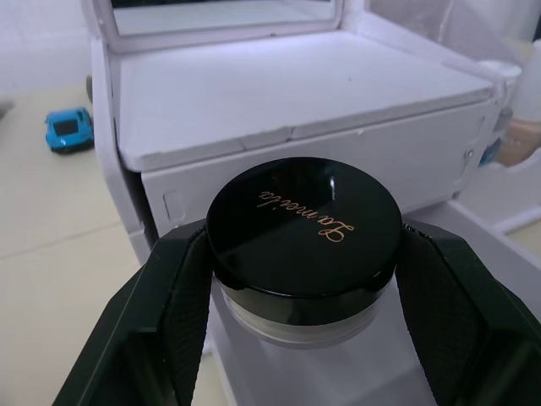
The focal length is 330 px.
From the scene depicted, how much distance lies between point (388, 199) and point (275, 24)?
0.600 feet

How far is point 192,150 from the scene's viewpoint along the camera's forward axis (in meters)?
0.104

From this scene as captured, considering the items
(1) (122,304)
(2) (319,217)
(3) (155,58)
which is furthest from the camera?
(3) (155,58)

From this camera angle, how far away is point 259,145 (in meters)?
0.111

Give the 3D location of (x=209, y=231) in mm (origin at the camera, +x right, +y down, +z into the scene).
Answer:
(-15, 8, 86)

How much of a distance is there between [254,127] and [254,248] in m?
0.048

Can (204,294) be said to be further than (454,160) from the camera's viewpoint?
No

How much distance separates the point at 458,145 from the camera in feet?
0.472

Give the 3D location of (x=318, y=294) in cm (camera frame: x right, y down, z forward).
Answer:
(1.1, 2.1, 7.1)

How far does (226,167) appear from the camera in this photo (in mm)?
109

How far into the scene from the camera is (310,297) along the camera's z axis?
71 mm

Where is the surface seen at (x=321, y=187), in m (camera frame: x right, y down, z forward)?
(0.016, -0.003, 0.097)

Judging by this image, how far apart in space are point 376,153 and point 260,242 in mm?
70

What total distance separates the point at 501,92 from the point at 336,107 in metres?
0.076

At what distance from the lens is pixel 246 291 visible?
0.246 feet

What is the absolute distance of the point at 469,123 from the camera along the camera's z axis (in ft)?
0.457

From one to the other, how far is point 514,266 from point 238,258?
134 mm

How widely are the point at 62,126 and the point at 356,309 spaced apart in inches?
15.02

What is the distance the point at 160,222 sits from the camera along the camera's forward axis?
110 millimetres

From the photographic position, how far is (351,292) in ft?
0.235

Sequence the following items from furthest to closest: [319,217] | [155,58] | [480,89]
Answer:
[155,58], [480,89], [319,217]

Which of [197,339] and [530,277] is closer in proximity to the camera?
[197,339]

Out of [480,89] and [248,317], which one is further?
[480,89]
